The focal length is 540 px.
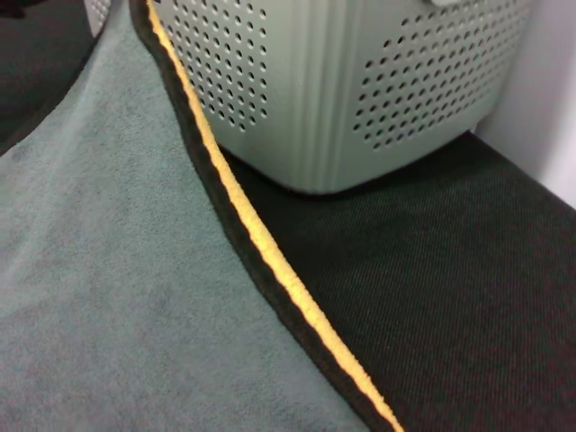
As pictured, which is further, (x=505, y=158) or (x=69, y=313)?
(x=505, y=158)

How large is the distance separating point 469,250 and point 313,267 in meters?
0.095

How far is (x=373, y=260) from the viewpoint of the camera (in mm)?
307

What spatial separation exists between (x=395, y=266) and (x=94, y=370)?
16.3 centimetres

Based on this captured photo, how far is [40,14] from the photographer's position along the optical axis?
1.759 ft

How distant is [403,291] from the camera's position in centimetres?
29.2

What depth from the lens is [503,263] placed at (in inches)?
12.44

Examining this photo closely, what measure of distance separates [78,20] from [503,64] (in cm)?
39.2

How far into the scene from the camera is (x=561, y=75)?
1.276 feet

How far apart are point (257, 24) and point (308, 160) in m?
0.081

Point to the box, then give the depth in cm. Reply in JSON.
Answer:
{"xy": [342, 80], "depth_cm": 29.1}

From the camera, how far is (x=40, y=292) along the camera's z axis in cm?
26.4

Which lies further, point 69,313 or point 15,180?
point 15,180

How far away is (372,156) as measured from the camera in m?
0.343

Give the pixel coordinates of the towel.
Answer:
(109,270)

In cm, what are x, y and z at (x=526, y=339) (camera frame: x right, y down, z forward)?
(11.6, 6.1, 27.5)

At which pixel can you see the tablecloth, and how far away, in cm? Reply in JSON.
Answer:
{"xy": [450, 296], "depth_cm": 29.2}

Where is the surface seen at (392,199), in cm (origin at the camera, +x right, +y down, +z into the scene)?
(6.4, -1.2, 35.2)

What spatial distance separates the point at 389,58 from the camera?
29.7 cm

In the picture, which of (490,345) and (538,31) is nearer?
(490,345)
